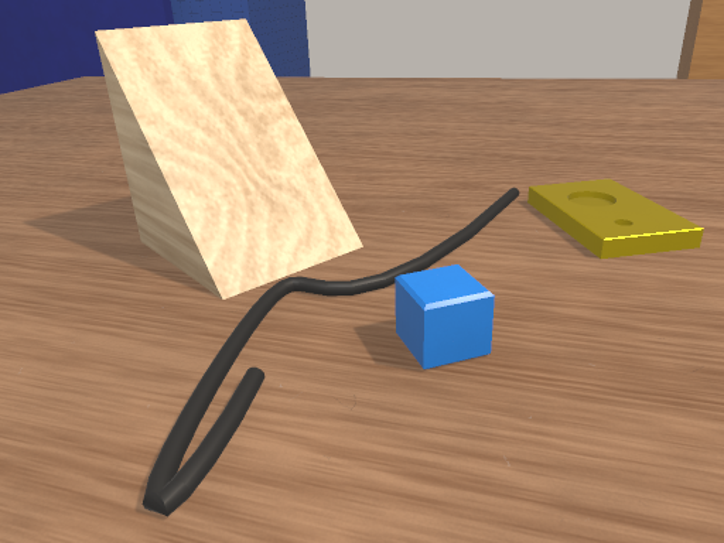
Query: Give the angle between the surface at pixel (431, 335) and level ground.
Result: 90 degrees
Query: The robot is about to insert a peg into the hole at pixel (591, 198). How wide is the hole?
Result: 2.5 cm
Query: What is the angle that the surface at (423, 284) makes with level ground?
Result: 0 degrees
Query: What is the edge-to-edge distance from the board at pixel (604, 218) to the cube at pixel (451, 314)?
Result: 9.0 cm
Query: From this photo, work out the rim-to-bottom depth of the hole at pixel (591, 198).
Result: 0.4 cm
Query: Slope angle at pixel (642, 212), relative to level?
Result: 0 degrees
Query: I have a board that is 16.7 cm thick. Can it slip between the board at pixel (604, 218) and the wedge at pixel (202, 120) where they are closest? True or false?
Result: false
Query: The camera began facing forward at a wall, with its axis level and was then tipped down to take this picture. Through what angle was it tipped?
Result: 26 degrees
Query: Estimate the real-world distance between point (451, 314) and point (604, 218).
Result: 13.9 cm
